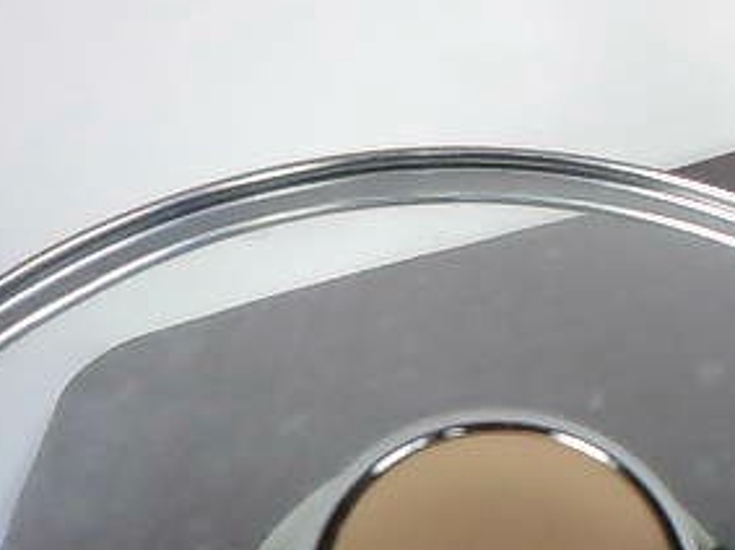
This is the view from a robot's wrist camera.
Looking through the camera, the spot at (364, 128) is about 0.76 meters away.
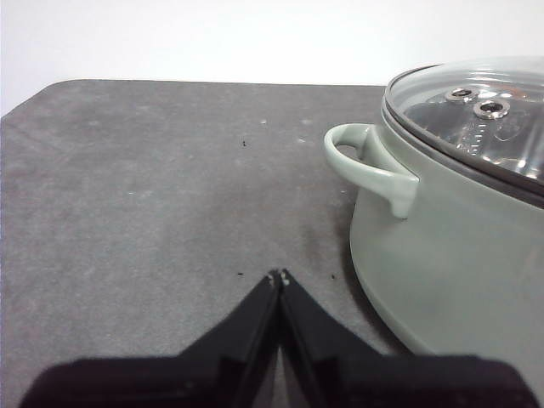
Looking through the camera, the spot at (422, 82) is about 0.28 meters away.
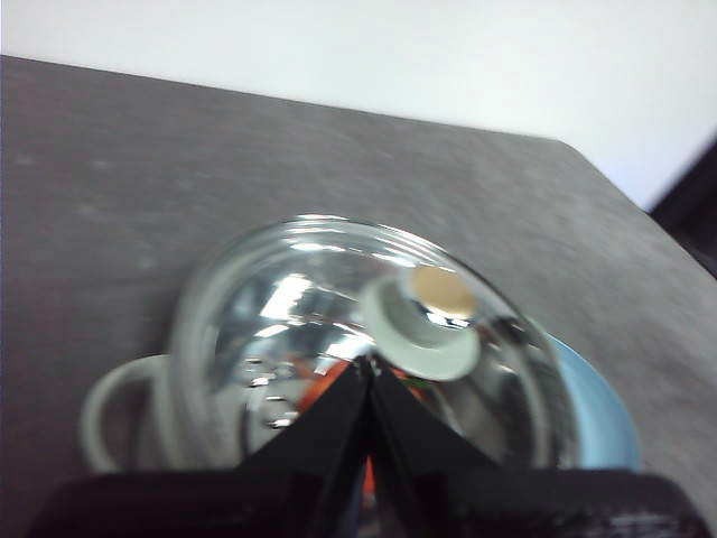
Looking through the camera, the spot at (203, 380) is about 0.25 meters away.
